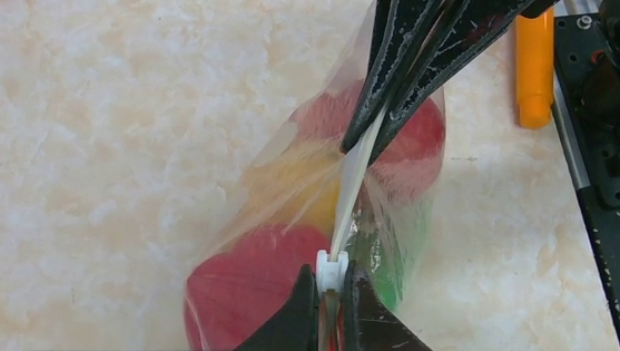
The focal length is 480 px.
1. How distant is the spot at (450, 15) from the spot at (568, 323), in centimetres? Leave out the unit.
32.9
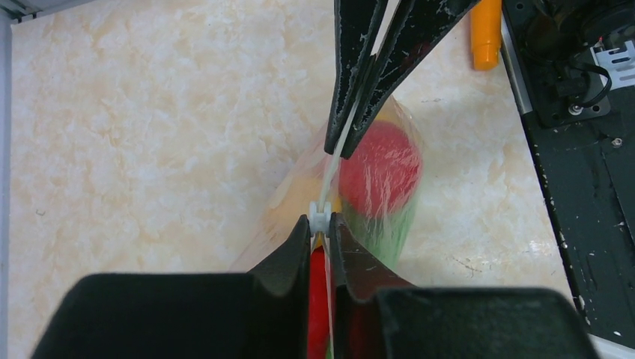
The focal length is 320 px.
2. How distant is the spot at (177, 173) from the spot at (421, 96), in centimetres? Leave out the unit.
33.0
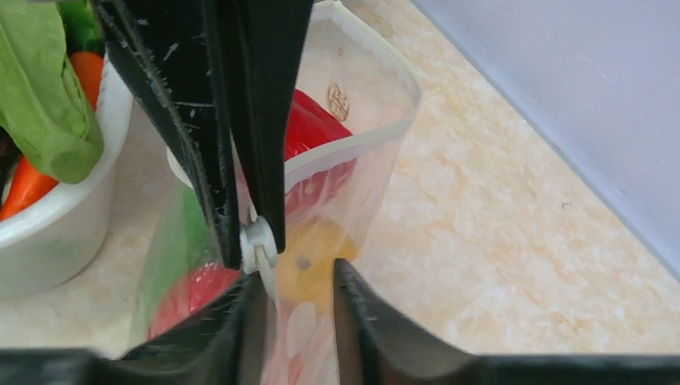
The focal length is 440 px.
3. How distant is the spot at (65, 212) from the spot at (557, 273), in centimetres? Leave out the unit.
46.6
